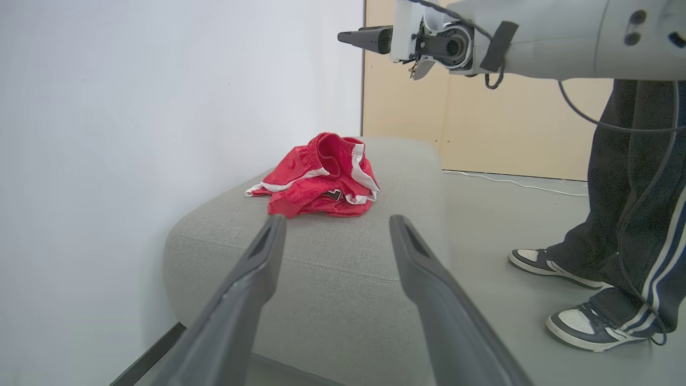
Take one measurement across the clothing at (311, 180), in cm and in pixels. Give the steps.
True span ≈ 13.1 cm
Edges: (311, 139), (312, 213)
Span in the image = √((312 − 311)² + (213 − 139)²) = 74 px
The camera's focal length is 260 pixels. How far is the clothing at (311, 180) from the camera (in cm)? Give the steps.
Distance = focal length × true span / span in the image = 260 × 13.1 / 74 = 46.0 cm
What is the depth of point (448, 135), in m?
1.755
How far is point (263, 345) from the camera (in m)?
0.454
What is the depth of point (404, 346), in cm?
37.2
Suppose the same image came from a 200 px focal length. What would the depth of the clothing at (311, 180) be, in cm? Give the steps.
Distance = focal length × true span / span in the image = 200 × 13.1 / 74 = 35.4 cm
